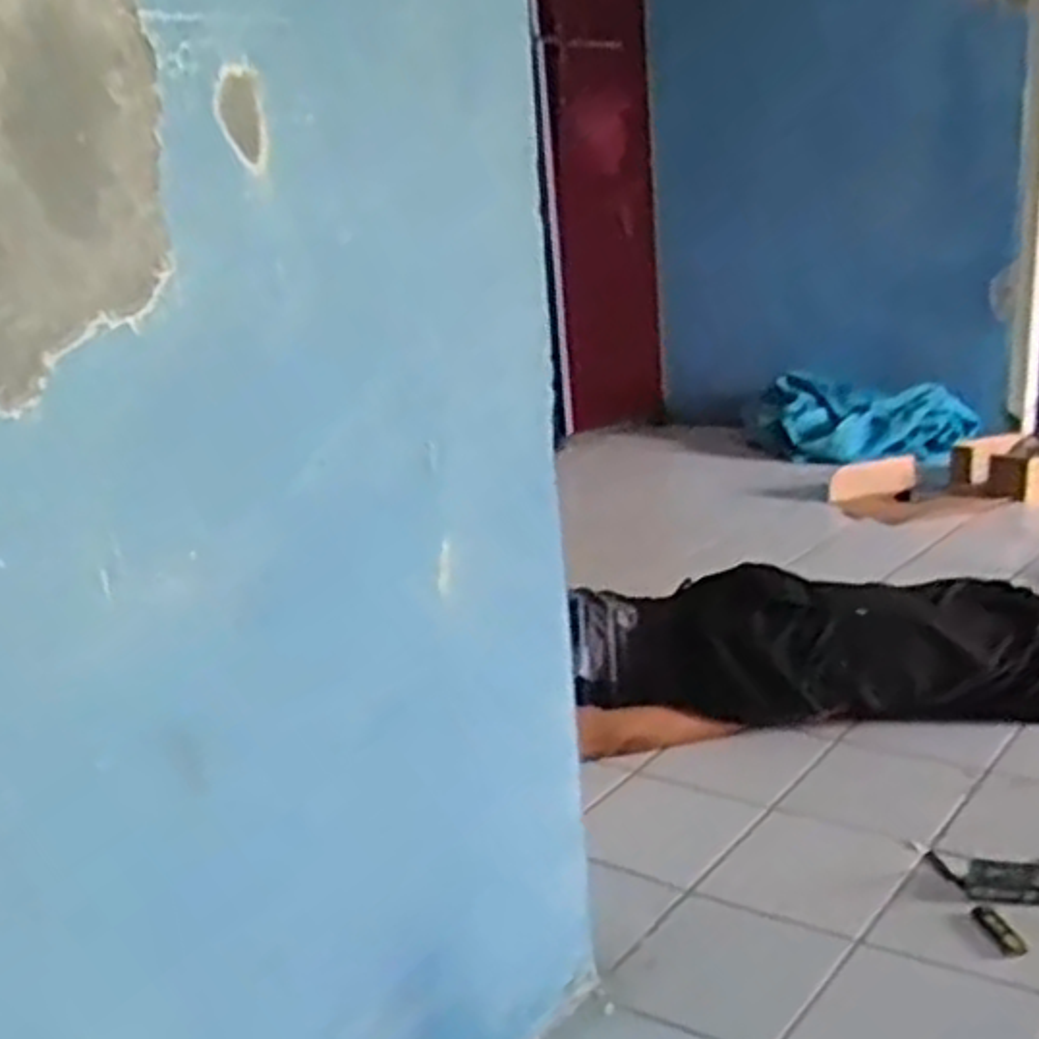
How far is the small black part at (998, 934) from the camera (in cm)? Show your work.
Edge pixels: (975, 905), (1021, 957)
True size ≈ 7.0 cm
Size in pixels = √((1021 − 975)² + (957 − 905)²) = 69 px
Focal length ≈ 1180 px
Distance from the camera = focal length × true size ÷ size in pixels = 1180 × 7.0 ÷ 69 = 119.7 cm
